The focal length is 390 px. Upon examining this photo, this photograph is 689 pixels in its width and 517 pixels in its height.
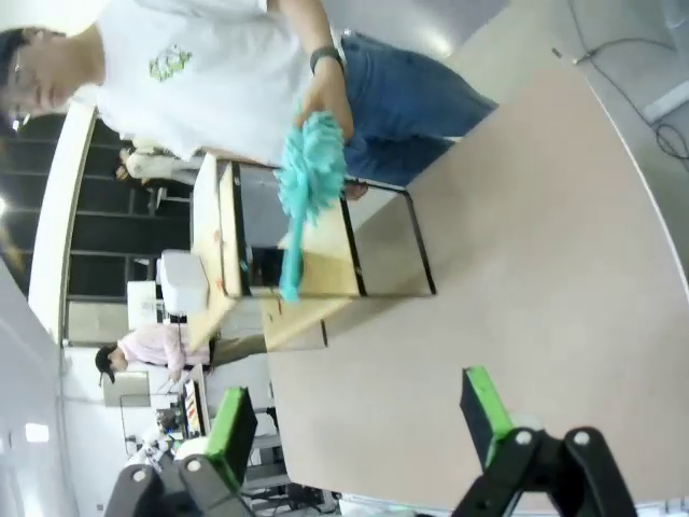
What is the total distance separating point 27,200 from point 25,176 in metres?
0.48

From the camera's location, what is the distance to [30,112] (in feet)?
1.69

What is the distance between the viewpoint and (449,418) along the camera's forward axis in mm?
611

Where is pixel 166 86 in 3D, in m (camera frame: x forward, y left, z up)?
(0.649, 0.350, 0.349)

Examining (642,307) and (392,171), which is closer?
(642,307)

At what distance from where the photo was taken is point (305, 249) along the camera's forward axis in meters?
0.71

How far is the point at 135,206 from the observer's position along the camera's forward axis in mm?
6423

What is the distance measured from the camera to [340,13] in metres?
2.49

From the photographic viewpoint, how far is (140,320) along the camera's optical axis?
15.566 feet

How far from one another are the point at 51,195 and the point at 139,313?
291.4cm

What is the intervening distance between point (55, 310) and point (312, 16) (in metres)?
6.39

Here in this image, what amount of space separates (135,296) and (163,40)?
16.443ft

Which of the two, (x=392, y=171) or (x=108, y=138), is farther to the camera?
(x=108, y=138)

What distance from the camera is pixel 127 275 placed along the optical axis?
6.06 m

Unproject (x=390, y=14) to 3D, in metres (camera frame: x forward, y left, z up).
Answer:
(2.215, -0.301, 1.677)

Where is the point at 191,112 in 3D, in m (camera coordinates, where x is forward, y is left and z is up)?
(0.712, 0.316, 0.313)

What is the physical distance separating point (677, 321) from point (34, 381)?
17.832 ft

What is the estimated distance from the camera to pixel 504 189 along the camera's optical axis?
53.7cm

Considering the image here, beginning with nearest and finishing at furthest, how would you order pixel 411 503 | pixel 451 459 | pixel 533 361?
pixel 533 361, pixel 451 459, pixel 411 503

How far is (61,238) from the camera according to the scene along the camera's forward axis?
5.23 meters

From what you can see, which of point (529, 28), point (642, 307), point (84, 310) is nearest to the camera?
point (642, 307)

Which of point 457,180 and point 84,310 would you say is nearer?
point 457,180

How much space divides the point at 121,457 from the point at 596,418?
6.79 m
